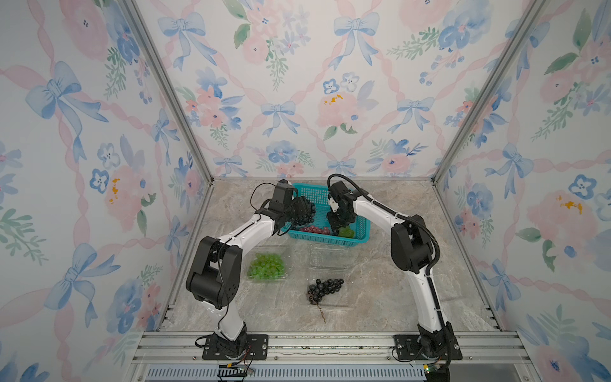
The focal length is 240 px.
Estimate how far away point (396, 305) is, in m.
0.845
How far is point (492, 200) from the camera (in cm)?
89.4
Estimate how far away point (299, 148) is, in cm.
112.5
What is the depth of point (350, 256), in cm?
96.0
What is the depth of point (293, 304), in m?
0.845
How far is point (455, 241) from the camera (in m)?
1.015
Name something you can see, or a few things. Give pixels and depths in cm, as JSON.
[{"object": "green grape bunch", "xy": [264, 266], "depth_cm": 86.2}, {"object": "clear plastic clamshell container", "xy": [263, 264], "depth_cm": 87.1}, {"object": "dark purple grape bunch", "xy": [316, 292], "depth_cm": 83.0}]
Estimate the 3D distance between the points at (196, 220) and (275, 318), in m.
0.609
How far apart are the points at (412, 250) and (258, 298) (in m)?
0.559
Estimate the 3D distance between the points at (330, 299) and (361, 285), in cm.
12.9
